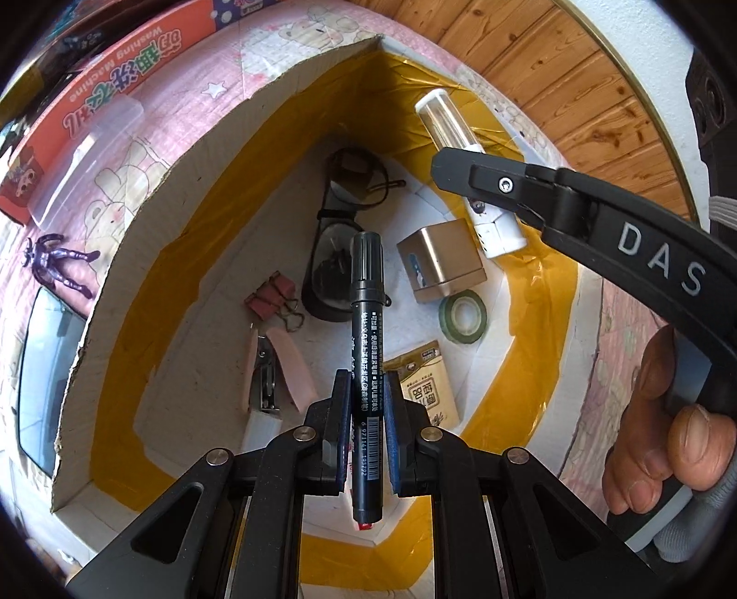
Q: Seen from the camera, does reaching the binder clip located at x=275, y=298 from its left put the hand between the tape roll and the binder clip?
A: No
Q: A pointer held at the tape roll should indicate the binder clip. Which way in the image does it aim horizontally, right or left?
A: Left
